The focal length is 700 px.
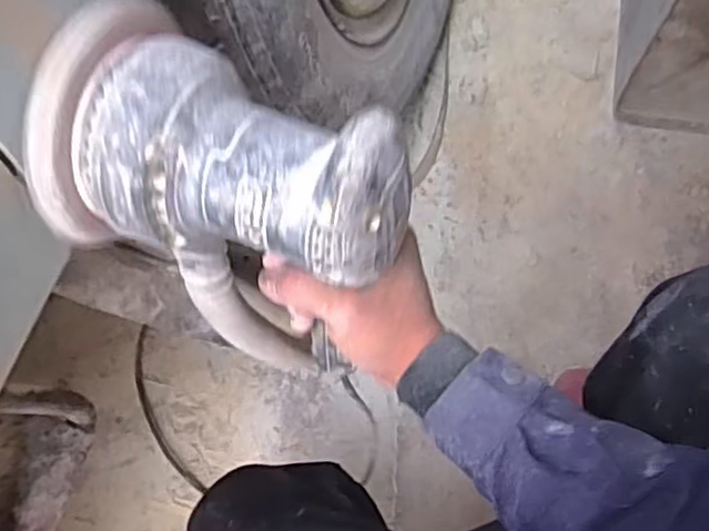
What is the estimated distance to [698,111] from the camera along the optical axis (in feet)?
3.00

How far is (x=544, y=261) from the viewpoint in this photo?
92.6 centimetres

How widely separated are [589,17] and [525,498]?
0.82 metres

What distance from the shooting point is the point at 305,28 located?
0.62 metres

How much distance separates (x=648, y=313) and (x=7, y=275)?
0.39 metres

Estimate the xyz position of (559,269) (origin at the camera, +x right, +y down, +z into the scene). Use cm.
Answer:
(28.0, 0.7, 92.0)

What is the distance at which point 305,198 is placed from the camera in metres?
0.39

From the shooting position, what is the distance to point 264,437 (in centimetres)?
96.5

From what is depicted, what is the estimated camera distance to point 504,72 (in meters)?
1.00

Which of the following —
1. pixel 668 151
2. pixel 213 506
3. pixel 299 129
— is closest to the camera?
pixel 299 129

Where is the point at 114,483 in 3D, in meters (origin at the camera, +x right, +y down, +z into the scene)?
(-0.333, 0.317, 1.033)

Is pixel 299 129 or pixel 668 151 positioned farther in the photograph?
pixel 668 151

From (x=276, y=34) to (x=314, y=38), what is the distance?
0.07m

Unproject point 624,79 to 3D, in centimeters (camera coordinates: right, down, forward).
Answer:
(33.8, -22.9, 86.2)

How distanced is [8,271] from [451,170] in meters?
0.66

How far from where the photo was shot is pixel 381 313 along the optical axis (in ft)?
1.41

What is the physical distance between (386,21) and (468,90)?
0.20m

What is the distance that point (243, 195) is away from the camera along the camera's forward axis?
1.299ft

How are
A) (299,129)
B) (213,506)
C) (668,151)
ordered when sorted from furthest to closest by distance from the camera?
(668,151) → (213,506) → (299,129)

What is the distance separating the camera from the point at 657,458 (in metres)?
0.39

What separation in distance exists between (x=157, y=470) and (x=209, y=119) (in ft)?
2.43
